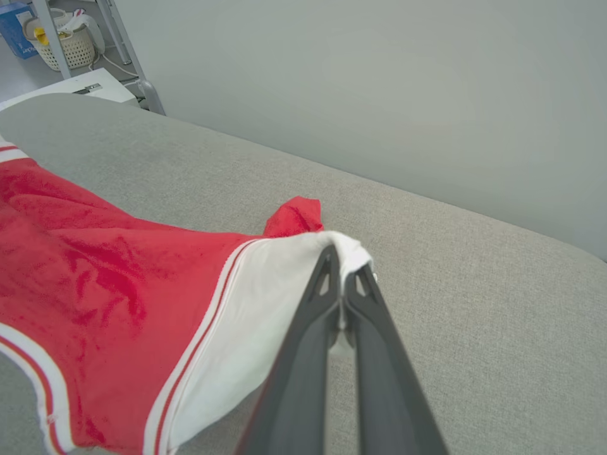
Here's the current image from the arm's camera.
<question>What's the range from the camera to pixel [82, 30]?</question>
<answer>The camera is 124.4 centimeters from pixel [82, 30].</answer>
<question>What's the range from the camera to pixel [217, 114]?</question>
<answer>The camera is 75.4 centimeters from pixel [217, 114].</answer>
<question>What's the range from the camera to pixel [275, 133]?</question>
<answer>The camera is 68.9 centimeters from pixel [275, 133].</answer>
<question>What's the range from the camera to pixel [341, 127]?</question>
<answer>The camera is 58.5 centimeters from pixel [341, 127].</answer>
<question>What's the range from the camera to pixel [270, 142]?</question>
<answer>The camera is 72.0 centimeters from pixel [270, 142].</answer>
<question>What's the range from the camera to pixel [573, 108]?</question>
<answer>The camera is 36.5 centimeters from pixel [573, 108].</answer>
